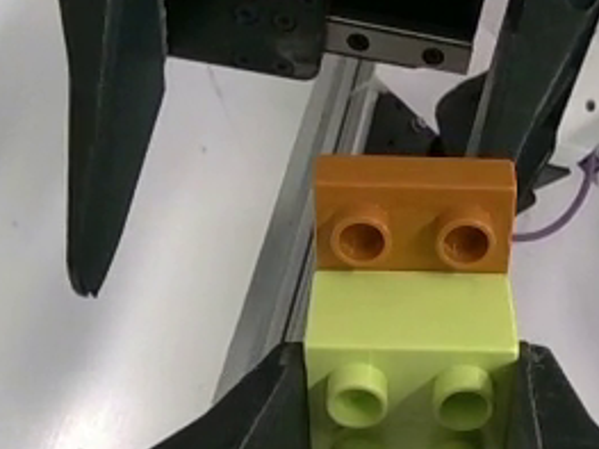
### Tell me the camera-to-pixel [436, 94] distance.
77.9 centimetres

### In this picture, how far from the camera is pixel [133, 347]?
48.2 centimetres

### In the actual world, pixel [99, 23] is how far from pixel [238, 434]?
10.9 centimetres

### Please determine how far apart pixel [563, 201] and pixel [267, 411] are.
78.7 centimetres

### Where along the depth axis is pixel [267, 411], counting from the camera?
11.2 centimetres

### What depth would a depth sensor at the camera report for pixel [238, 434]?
10.2 centimetres

